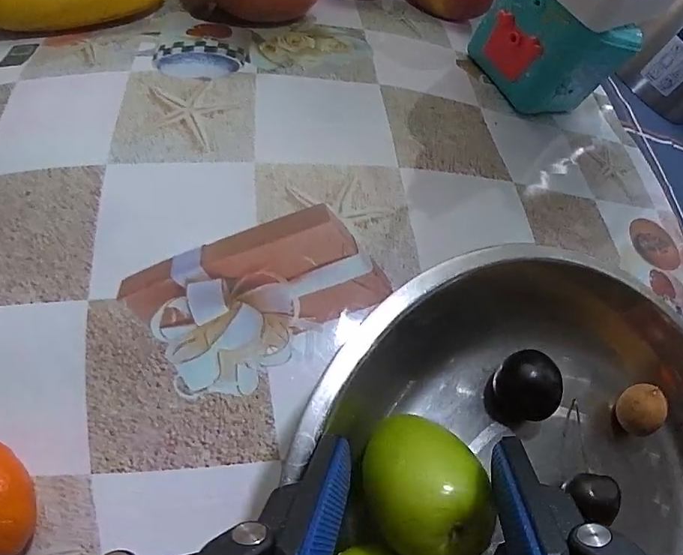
Give me the depth of the spot at (x=204, y=228). Use cm. Leave out the unit.
17.6
For this image, is the spot at (x=377, y=63) less than 50 cm away from the camera? Return a boolean.
True
Distance to the spot at (x=630, y=55) exceeds distance to the spot at (x=455, y=329) by how much? Use cm. Leave out the unit.
5.9
Is it more than 30 cm from the camera to the spot at (x=73, y=268)? Return a boolean.
False
